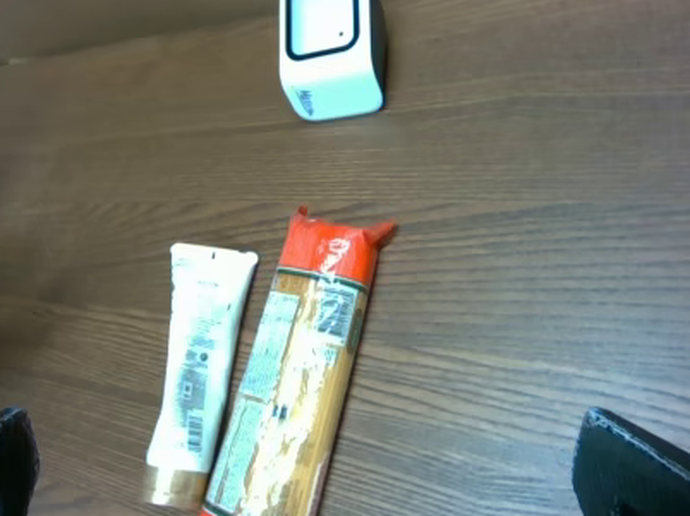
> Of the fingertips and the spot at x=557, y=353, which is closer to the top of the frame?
The spot at x=557, y=353 is nearer the top of the frame than the fingertips.
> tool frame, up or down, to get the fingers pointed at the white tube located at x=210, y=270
Move the gripper down.
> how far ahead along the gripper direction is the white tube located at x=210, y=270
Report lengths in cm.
34.2 cm from the fingertips.
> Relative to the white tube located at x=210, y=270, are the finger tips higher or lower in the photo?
In the photo, the finger tips appear lower than the white tube located at x=210, y=270.
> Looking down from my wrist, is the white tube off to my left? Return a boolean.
true
